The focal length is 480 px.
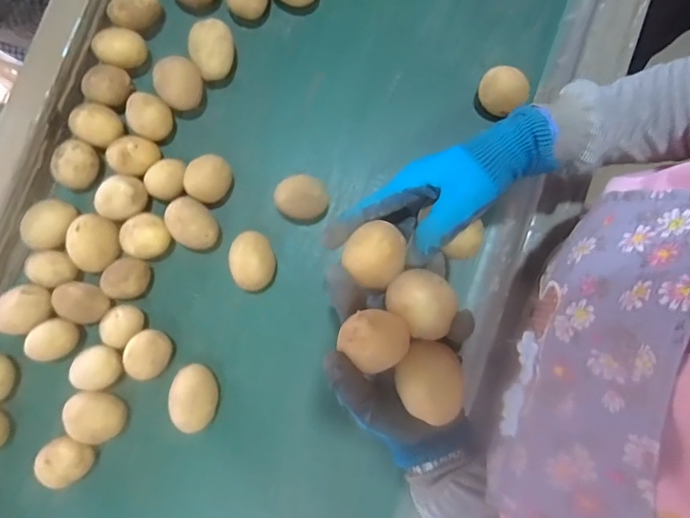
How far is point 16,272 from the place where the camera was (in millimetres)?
527

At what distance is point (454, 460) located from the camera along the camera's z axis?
373 mm

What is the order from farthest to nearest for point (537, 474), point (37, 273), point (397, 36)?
point (397, 36), point (37, 273), point (537, 474)

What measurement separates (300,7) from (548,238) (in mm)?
376

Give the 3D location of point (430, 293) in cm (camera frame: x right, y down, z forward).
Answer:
(6.2, 2.5, 35.0)

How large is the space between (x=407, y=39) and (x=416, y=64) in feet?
0.100

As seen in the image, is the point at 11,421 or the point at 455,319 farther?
the point at 11,421

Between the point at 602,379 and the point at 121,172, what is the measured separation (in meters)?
0.490

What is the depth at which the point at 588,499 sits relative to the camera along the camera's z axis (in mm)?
247

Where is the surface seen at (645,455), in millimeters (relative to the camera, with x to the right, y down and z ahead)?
(138, 90, 222)

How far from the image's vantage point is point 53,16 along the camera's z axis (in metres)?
0.494

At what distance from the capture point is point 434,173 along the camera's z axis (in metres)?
0.370

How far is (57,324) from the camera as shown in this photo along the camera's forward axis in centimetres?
50.3

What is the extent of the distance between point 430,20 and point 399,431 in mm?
449

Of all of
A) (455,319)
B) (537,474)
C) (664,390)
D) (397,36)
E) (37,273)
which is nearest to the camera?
(664,390)

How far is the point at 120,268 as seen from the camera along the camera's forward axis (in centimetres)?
50.6

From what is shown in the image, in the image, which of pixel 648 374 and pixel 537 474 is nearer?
pixel 648 374

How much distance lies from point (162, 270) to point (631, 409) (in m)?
0.461

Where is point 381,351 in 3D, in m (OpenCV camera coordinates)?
(0.025, 0.064, 0.335)

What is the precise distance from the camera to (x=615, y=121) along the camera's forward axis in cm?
35.6

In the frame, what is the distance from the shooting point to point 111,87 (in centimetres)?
52.0

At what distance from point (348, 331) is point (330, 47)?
0.367 metres

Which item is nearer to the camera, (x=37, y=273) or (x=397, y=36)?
(x=37, y=273)
